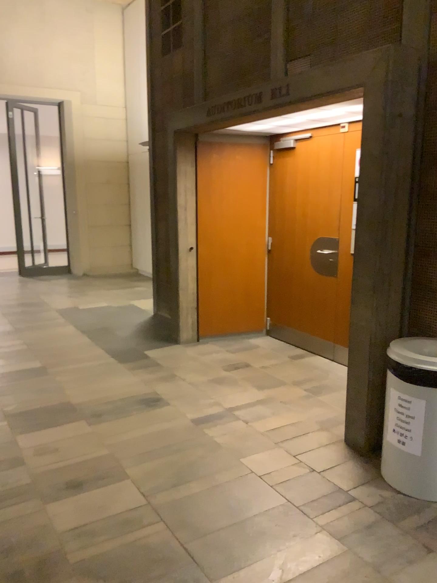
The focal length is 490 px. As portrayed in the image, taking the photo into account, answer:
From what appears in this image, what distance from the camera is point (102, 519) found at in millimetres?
2275

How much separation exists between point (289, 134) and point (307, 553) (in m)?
3.63

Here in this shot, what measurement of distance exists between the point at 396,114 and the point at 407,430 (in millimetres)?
1670

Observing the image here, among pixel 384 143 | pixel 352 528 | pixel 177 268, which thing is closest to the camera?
pixel 352 528

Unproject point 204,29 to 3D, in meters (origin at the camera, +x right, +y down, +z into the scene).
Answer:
(-0.12, -2.45, 4.67)

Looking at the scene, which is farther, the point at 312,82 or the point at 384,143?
the point at 312,82

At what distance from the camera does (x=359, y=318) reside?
2820mm

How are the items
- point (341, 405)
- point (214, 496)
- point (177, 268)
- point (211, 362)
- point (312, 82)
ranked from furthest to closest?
1. point (177, 268)
2. point (211, 362)
3. point (341, 405)
4. point (312, 82)
5. point (214, 496)

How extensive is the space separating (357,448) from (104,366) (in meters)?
2.31

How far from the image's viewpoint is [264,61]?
3.84 meters

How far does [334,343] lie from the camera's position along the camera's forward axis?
14.6ft

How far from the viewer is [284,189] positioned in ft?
16.1

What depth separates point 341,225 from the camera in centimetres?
428

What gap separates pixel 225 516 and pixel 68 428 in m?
1.33

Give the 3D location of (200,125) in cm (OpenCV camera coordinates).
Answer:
(-15, -141, 428)

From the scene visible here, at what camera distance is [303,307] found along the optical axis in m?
4.85

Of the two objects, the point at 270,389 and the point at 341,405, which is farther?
the point at 270,389

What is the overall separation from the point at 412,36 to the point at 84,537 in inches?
120

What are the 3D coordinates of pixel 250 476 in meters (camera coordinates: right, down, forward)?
(0.18, 1.03, 2.63)

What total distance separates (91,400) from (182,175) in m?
2.33

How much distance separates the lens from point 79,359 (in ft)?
14.5

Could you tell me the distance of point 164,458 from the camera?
2812 mm
